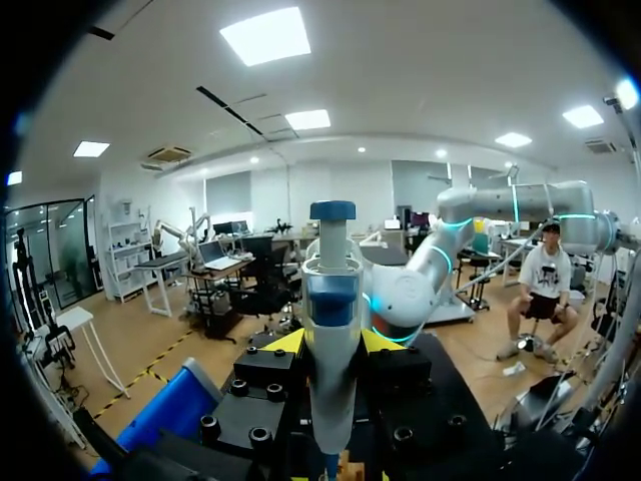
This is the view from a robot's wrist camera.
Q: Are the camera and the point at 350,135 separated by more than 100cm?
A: yes
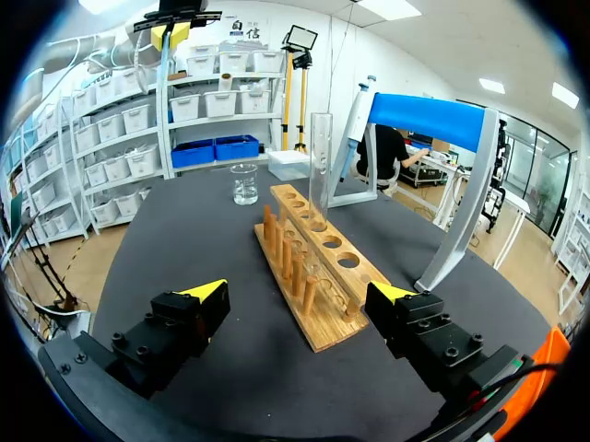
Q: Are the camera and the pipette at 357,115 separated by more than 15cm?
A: yes
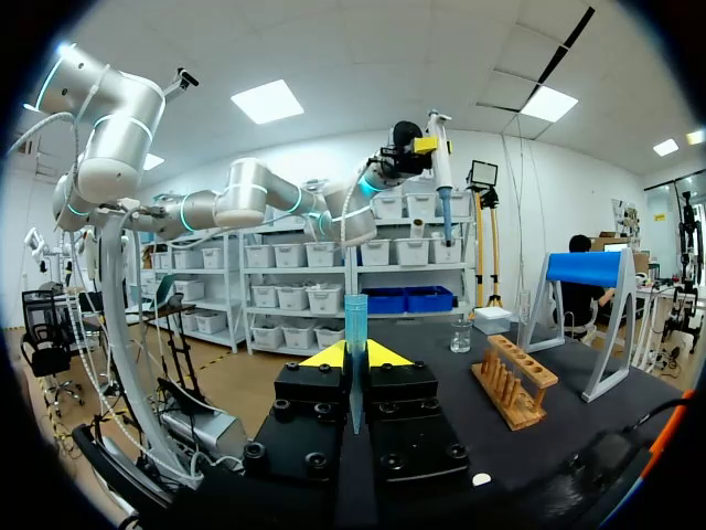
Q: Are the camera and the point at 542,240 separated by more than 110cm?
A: yes
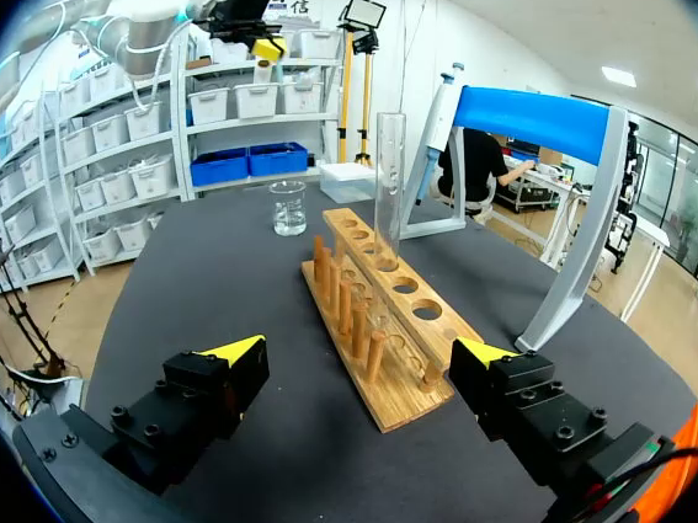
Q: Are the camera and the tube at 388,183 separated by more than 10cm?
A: yes
